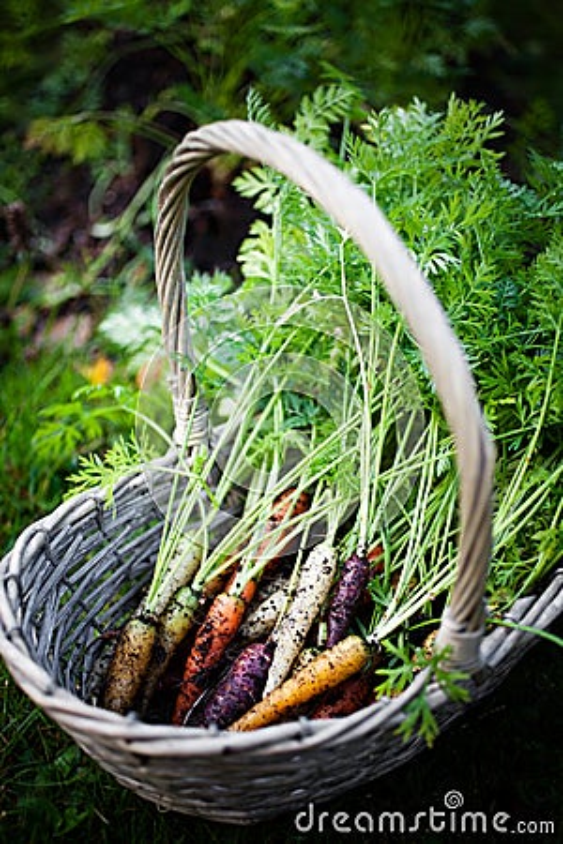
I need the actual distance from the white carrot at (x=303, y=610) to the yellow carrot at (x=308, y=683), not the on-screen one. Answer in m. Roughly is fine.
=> distance from the white carrot at (x=303, y=610) to the yellow carrot at (x=308, y=683) is roughly 0.06 m
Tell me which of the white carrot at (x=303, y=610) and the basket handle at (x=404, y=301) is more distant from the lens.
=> Comparing the basket handle at (x=404, y=301) and the white carrot at (x=303, y=610), the more distant object is the white carrot.
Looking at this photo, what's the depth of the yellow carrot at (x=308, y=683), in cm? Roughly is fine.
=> Along the camera's viewing axis, the yellow carrot at (x=308, y=683) is 99 cm out.
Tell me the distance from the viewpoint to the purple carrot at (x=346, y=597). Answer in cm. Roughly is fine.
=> Looking through the camera, the purple carrot at (x=346, y=597) is about 102 cm away.
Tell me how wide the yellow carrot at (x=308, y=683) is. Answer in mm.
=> From the image, the width of the yellow carrot at (x=308, y=683) is estimated at 21 mm.
